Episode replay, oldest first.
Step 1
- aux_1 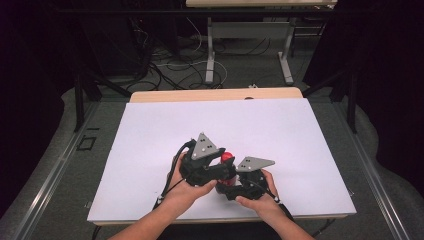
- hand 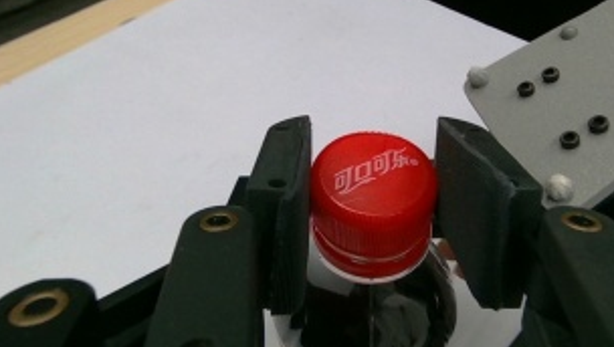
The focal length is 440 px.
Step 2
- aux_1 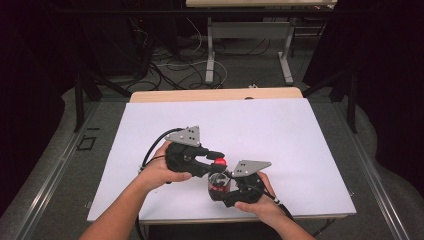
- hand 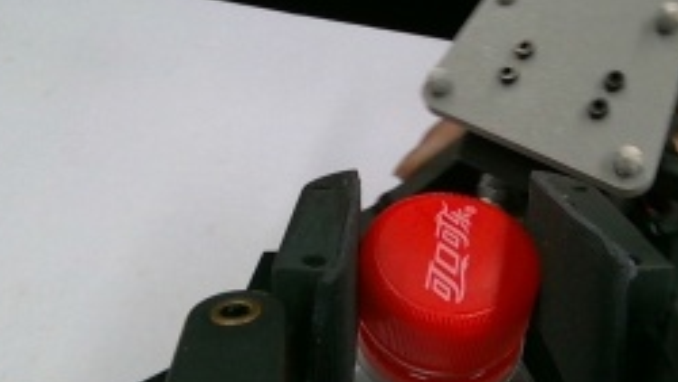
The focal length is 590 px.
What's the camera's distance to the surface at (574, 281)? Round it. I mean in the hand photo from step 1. Maybe 6 cm.
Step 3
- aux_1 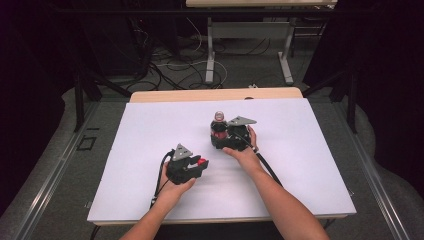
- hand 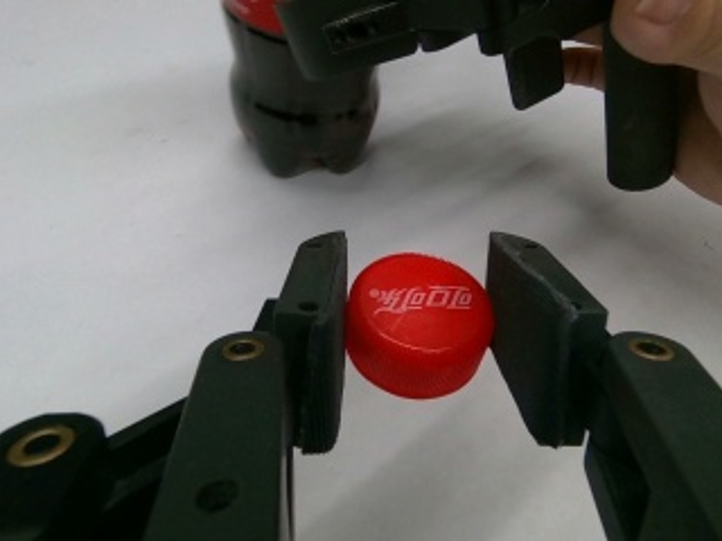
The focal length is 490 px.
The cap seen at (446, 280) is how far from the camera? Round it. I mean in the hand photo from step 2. 9 cm from the camera.
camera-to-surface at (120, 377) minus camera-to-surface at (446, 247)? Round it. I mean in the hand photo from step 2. The surface at (120, 377) is farther by 20 cm.
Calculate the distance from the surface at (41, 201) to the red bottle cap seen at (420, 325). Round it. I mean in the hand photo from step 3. Just about 17 cm.
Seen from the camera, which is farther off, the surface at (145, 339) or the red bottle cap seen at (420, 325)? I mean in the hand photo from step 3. the surface at (145, 339)
